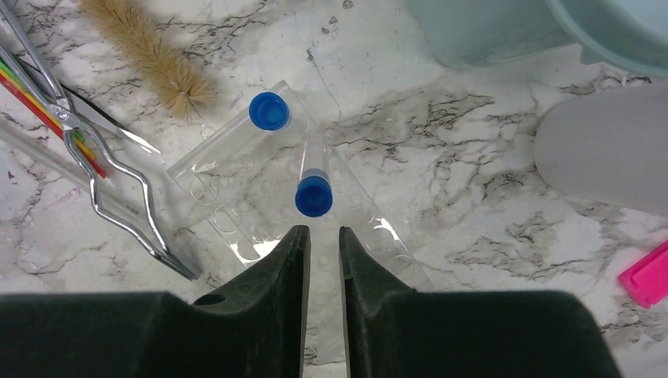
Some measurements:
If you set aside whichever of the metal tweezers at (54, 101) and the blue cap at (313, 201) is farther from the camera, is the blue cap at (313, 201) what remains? yes
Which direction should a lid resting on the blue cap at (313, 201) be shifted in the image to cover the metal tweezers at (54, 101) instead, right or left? left
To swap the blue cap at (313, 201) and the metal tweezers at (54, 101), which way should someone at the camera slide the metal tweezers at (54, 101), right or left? right
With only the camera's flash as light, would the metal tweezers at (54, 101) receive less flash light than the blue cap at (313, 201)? yes
